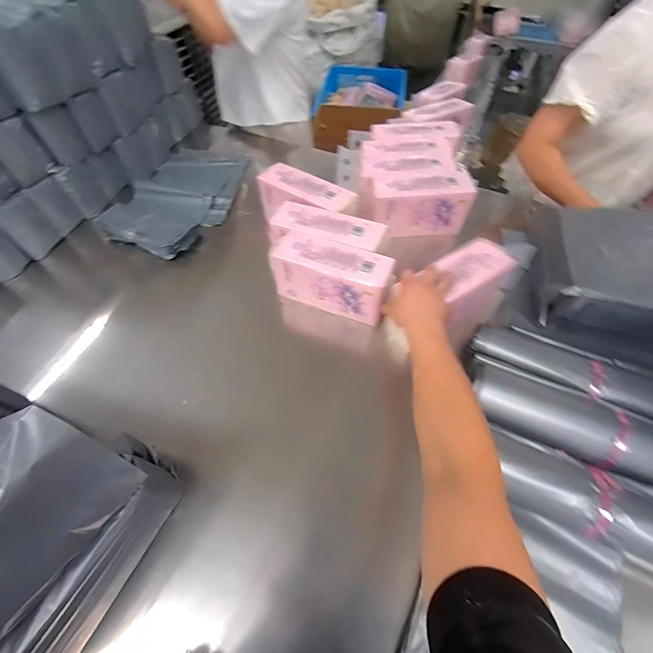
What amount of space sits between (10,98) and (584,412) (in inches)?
50.92

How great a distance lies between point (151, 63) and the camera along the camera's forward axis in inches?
36.88

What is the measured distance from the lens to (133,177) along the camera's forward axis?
95.6cm

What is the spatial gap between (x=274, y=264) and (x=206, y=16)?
36.95 inches

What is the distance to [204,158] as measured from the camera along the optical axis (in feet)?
3.56

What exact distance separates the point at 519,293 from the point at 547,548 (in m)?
0.54

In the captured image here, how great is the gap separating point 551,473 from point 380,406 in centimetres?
36.2

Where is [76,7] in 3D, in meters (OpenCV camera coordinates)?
(-0.550, -0.702, 0.695)

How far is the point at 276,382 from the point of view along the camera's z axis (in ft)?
2.71

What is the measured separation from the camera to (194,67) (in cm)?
137.9

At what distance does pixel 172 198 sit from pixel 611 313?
106.5 cm

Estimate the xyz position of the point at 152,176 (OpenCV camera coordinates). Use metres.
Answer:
(-0.551, -0.477, 1.001)

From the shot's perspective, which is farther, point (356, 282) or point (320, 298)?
point (320, 298)

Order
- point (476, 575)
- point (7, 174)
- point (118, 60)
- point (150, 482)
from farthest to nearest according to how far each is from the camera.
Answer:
point (118, 60), point (7, 174), point (150, 482), point (476, 575)

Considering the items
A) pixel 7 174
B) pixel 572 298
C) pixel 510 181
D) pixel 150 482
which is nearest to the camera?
pixel 150 482

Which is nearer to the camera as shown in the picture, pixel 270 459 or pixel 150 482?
pixel 150 482

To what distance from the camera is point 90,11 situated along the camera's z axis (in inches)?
28.61

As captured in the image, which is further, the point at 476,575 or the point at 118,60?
the point at 118,60

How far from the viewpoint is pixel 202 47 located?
135.9cm

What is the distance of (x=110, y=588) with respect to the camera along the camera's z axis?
16.41 inches

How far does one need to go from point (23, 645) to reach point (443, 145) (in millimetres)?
1198

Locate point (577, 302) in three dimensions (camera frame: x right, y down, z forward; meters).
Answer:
(0.475, -0.046, 0.599)

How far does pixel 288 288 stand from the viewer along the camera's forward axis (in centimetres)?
69.8
